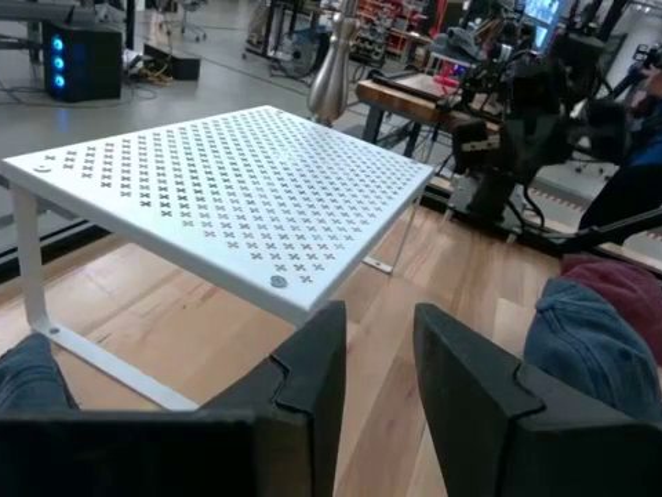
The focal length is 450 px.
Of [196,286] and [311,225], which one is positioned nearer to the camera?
[311,225]

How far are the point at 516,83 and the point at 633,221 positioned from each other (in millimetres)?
349

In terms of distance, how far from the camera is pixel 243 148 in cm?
40.1

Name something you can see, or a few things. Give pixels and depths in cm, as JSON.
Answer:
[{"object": "white perforated rack", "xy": [221, 187], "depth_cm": 32.4}]

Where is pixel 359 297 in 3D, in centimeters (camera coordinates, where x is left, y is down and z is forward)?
(-3.3, 5.7, 52.3)

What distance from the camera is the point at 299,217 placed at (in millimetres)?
313

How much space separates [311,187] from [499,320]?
32.4cm

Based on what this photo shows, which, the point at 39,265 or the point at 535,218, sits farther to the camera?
the point at 535,218

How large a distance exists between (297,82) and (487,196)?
4351 mm

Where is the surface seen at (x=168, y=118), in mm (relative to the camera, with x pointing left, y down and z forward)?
(1332, -1072, 3705)

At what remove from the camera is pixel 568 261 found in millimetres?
722

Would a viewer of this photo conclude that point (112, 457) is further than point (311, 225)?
No

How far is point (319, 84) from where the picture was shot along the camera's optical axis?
682 mm

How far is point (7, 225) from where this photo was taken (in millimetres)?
1984

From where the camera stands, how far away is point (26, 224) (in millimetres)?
317

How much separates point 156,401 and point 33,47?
13.652ft

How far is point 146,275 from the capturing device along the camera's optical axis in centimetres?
46.2

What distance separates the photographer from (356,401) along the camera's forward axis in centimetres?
38.4
